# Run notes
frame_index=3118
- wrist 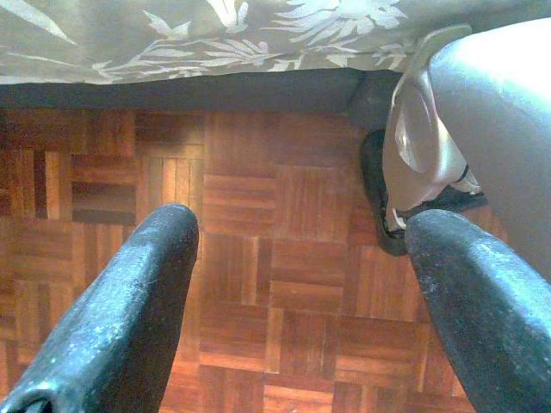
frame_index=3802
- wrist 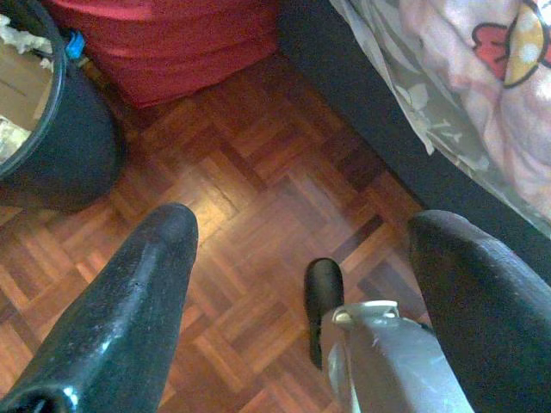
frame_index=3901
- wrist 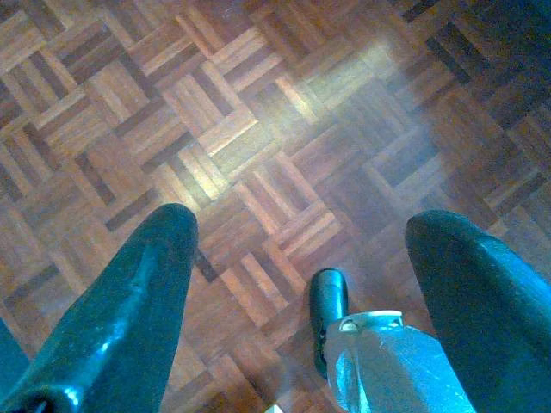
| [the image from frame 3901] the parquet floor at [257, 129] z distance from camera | 705 mm. |
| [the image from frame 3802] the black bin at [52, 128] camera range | 402 mm. |
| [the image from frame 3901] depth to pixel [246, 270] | 667 mm. |
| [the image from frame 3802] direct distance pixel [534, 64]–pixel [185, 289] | 346 mm. |
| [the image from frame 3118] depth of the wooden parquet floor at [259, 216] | 654 mm. |
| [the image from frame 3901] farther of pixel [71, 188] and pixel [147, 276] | Pixel [71, 188]. |
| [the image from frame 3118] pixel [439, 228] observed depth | 88 mm. |
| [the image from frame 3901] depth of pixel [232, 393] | 642 mm. |
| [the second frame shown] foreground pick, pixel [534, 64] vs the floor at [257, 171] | Pixel [534, 64]. |
